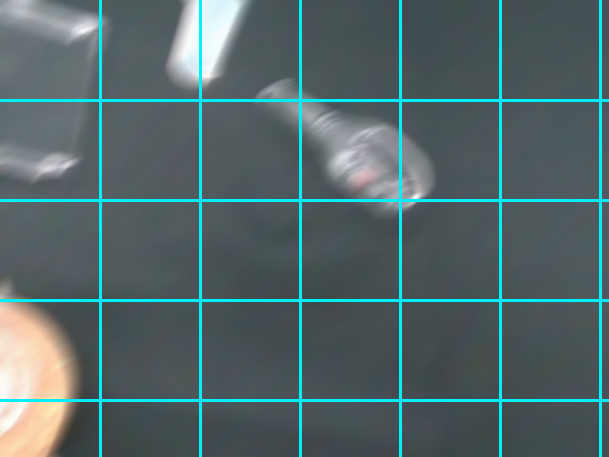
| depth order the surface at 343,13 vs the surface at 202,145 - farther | the surface at 343,13 |
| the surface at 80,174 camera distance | 43.4 cm |
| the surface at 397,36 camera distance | 57.5 cm |
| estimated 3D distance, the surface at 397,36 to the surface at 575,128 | 13.9 cm |
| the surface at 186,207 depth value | 44.7 cm |
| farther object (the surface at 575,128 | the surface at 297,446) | the surface at 575,128 |
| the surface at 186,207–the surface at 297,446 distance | 13.3 cm |
